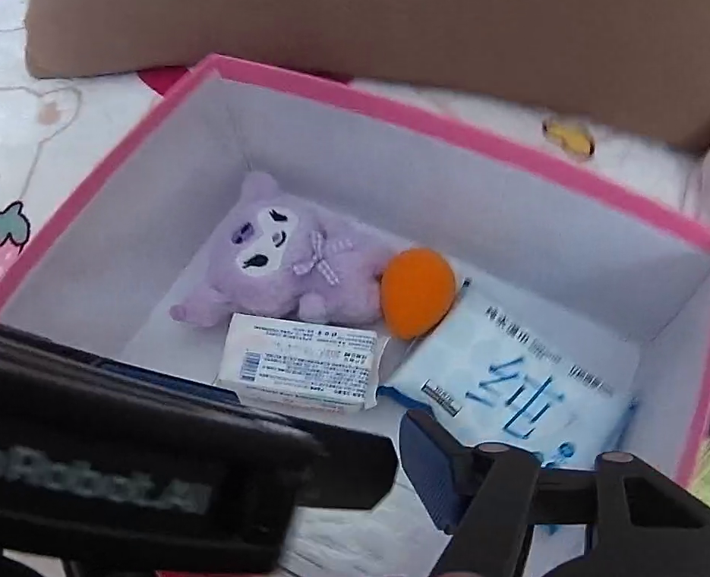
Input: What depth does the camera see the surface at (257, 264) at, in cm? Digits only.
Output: 30.4
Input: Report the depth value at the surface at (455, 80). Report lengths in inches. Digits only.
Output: 15.3
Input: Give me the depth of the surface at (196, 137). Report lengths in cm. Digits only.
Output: 31.0
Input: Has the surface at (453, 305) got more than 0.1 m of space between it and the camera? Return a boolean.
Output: True
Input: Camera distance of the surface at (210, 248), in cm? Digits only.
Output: 35.8
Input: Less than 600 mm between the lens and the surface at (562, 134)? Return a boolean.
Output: True
